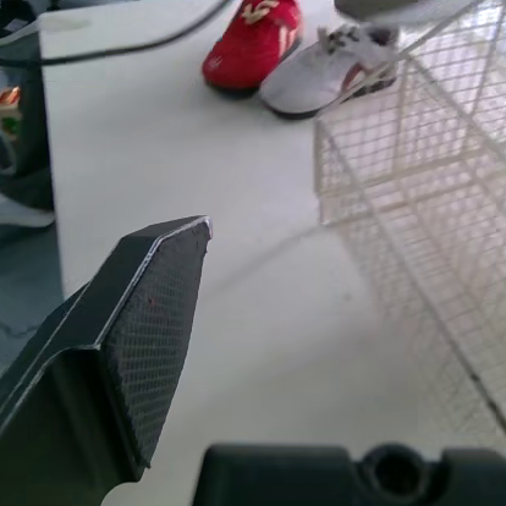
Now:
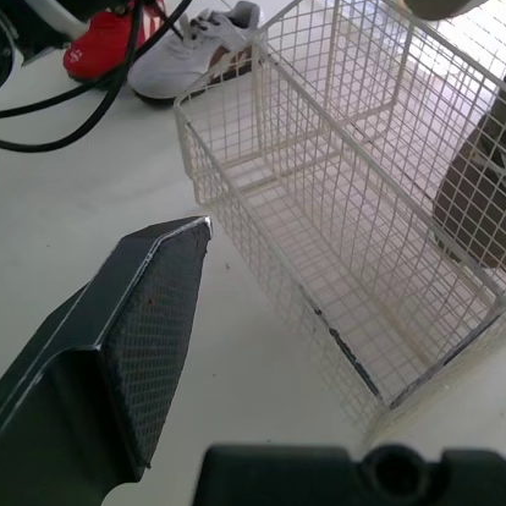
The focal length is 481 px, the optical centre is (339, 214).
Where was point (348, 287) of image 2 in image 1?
[486, 338]
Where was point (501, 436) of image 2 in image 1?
out of view
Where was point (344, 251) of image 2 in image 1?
[480, 294]
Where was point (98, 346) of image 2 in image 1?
on the gripper
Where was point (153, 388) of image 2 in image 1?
on the gripper
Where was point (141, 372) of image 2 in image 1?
on the gripper
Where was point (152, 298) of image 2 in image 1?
on the gripper
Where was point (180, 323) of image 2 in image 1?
on the gripper
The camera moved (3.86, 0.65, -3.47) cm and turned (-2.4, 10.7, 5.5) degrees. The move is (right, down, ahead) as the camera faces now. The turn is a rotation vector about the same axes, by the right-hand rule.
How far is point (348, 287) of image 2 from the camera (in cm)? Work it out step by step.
Same point in image 1: (486, 338)
Lens distortion: small
With the camera's turn undone = (486, 338) rotated by (2.4, -10.7, -5.5) degrees = (401, 303)
Disparity in x = 401 − 348 = 53 px
Pixels from centre = 401 − 339 = 62 px
Depth = (focal length × move right − pixels from centre × move ahead) ÷ disparity = (481 × 3.86 − 62 × (-3.47)) ÷ 53 = (1856.66 − (-215.14)) ÷ 53 = 2071.8 ÷ 53 = 39.1 cm
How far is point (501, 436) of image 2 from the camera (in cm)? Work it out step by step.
Same point in image 1: out of view, so can't triangulate
Depth ≈ 32.1 cm
